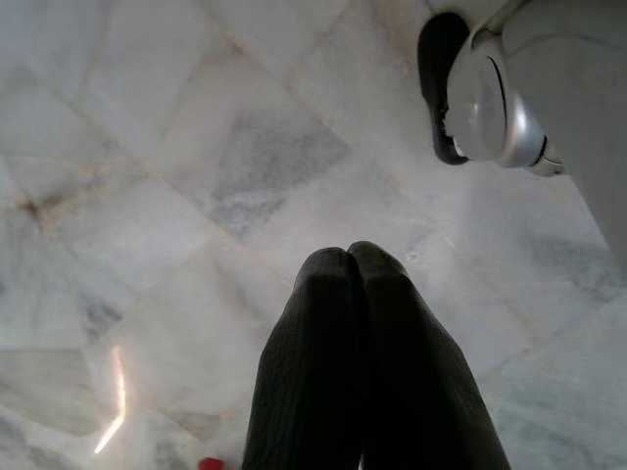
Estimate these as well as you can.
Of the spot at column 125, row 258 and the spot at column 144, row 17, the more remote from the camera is the spot at column 125, row 258.
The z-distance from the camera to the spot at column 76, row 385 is 91.4 cm.
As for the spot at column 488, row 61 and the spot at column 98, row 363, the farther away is the spot at column 98, row 363.
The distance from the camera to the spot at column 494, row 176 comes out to 60.4 cm.
